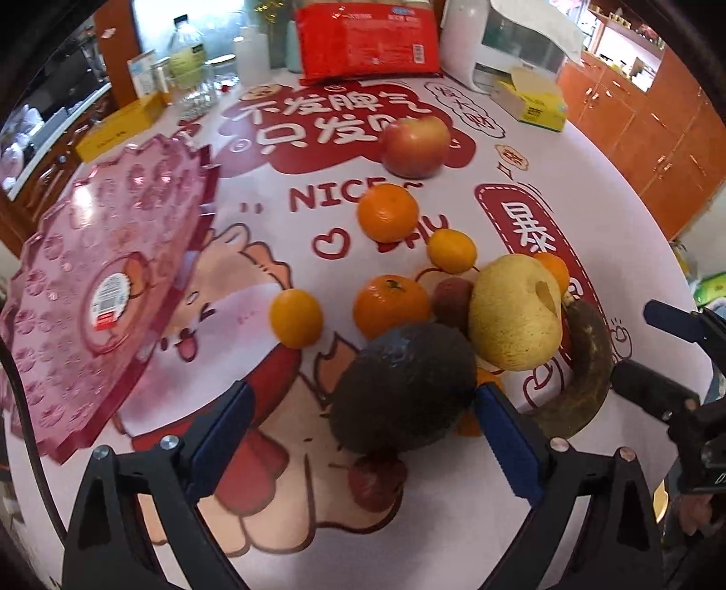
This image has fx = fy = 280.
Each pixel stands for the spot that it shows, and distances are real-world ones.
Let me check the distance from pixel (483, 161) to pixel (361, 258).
My estimate is 8.5 inches.
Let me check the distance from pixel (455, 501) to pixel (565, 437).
My estimate is 3.2 inches.
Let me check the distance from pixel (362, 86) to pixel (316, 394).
My estimate is 18.6 inches.
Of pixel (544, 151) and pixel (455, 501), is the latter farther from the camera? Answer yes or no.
no
